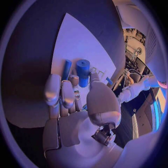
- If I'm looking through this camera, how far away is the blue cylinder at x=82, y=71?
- It's about 11.7 cm away.
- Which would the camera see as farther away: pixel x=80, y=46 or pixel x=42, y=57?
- Pixel x=80, y=46.
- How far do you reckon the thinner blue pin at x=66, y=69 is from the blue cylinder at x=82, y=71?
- Around 4.0 cm, point to point.
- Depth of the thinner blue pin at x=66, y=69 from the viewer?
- I'd estimate 10.1 cm.
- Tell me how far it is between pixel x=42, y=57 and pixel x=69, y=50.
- It's about 6.1 cm.
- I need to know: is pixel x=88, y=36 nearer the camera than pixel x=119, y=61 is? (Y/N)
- Y
